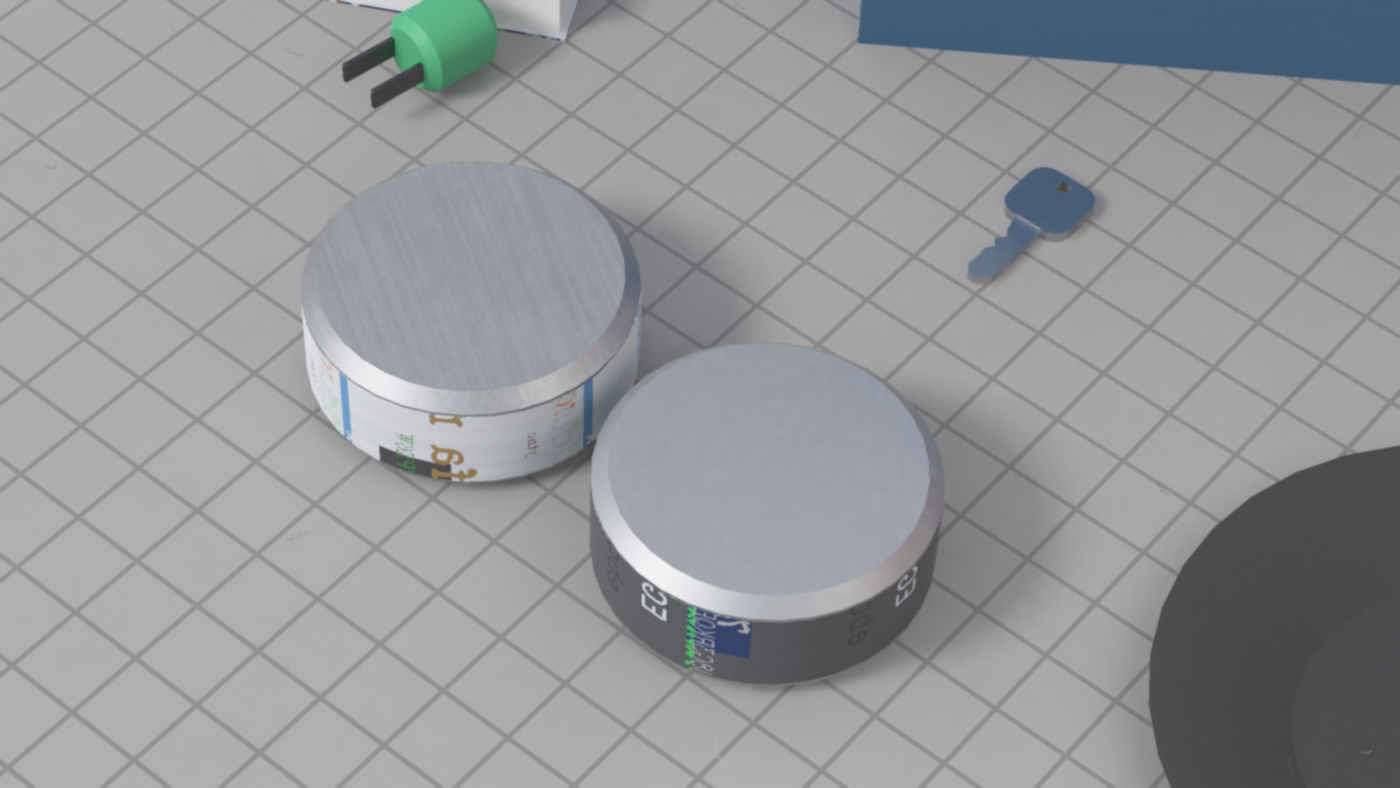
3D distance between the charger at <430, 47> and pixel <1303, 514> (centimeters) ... 27
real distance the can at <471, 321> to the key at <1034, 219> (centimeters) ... 16
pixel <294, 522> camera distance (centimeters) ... 83
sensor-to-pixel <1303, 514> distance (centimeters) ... 82
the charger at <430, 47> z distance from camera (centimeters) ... 91
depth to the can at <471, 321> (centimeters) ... 83
